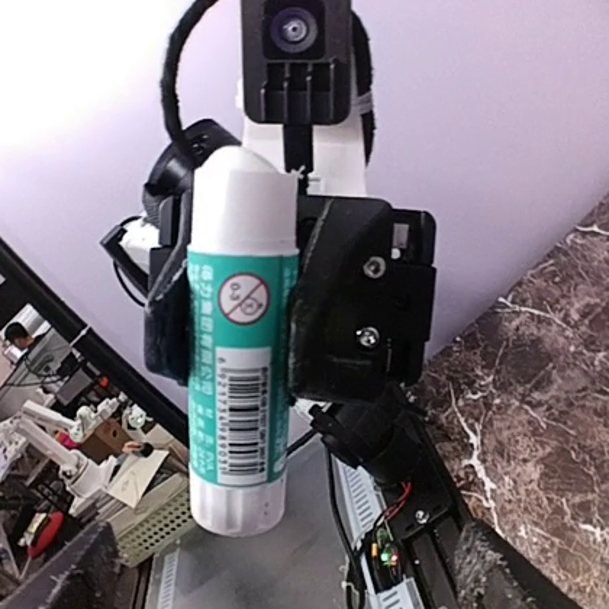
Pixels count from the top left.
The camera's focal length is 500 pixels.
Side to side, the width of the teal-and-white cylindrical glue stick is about 1.9 cm.
